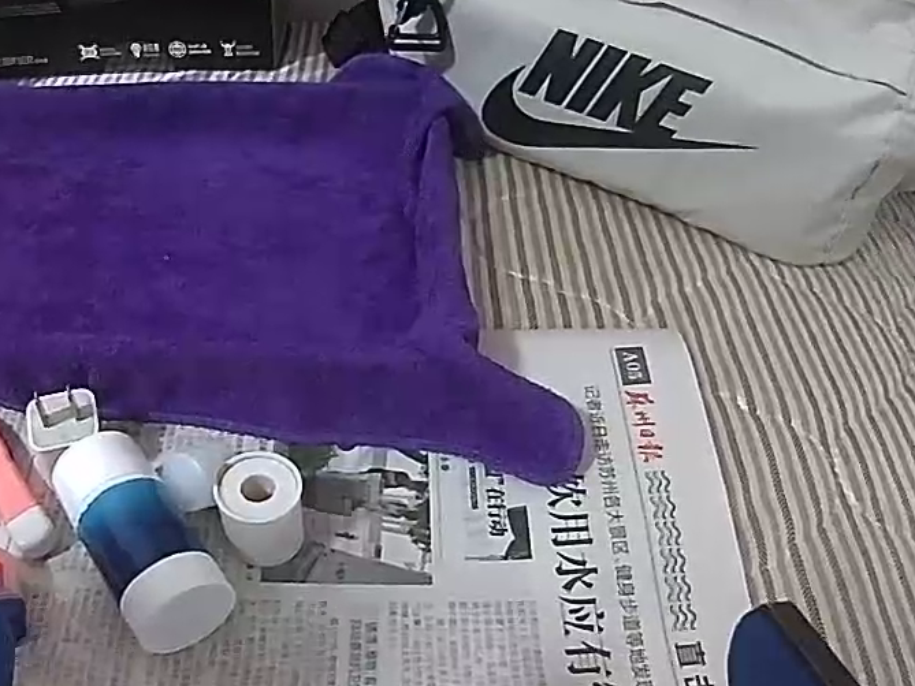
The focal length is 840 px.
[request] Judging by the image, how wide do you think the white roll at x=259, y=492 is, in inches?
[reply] around 1.1 in
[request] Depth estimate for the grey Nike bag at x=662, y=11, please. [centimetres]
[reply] around 36.9 cm
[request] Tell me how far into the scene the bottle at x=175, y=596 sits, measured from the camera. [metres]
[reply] around 0.245 m
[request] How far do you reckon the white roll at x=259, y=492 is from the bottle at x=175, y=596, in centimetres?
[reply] around 5.3 cm
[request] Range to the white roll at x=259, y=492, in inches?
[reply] around 11.3 in
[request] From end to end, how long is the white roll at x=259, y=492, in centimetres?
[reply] around 4.0 cm
